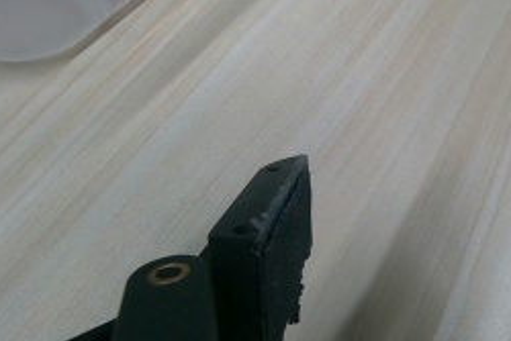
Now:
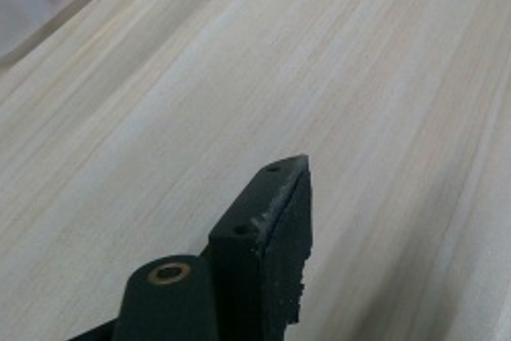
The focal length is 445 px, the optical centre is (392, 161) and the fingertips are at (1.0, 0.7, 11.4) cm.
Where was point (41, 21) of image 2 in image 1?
[102, 19]
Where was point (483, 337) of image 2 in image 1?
[508, 333]
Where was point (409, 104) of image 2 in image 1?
[439, 110]
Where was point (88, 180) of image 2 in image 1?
[140, 169]
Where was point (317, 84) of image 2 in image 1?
[353, 88]
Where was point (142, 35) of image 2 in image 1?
[190, 36]
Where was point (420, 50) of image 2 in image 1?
[449, 59]
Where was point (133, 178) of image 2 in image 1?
[181, 169]
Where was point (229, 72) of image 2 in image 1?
[271, 73]
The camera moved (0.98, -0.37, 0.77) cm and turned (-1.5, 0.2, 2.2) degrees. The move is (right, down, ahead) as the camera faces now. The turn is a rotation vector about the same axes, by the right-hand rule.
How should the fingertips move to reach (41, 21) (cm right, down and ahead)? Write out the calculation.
Same point in image 1: (102, 19)
Lens distortion: small
Without the rotation = (102, 19) rotated by (1.5, -0.2, -2.2) degrees = (92, 17)
Disparity in x = 92 - 41 = 51 px
Pixels from centre = 92 - 392 = -300 px
Depth = (focal length · move right - pixels from centre · move ahead) / disparity = (445 · 0.98 - (-300) · 0.77) / 51 = (436.1 - (-231)) / 51 = 667.1 / 51 = 13.1 cm
Right of the camera = (x - centre x) · depth / focal length = (41 - 392) · 13.1 / 445 = -10.3 cm
Down from the camera = (y - centre y) · depth / focal length = (21 - 161) · 13.1 / 445 = -4.1 cm
From the fingertips = (right, down, depth) - fingertips = (-10.3, -4.1, 13.1) - (1.0, 0.7, 11.4) = (-11.3, -4.8, 1.7) cm
Between the fingers? no
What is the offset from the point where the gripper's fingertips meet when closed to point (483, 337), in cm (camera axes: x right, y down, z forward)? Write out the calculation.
Same point in image 1: (508, 333)
Lens distortion: small
Without the rotation = (508, 333) rotated by (1.5, -0.2, -2.2) degrees = (511, 315)
Disparity in x = 511 - 483 = 28 px
Pixels from centre = 511 - 392 = 119 px
Depth = (focal length · move right - pixels from centre · move ahead) / disparity = (445 · 0.98 - 119 · 0.77) / 28 = (436.1 - 91.63) / 28 = 344.47 / 28 = 12.3 cm
Right of the camera = (x - centre x) · depth / focal length = (483 - 392) · 12.3 / 445 = 2.5 cm
Down from the camera = (y - centre y) · depth / focal length = (337 - 161) · 12.3 / 445 = 4.9 cm
From the fingertips = (right, down, depth) - fingertips = (2.5, 4.9, 12.3) - (1.0, 0.7, 11.4) = (1.5, 4.2, 0.9) cm
Between the fingers? no
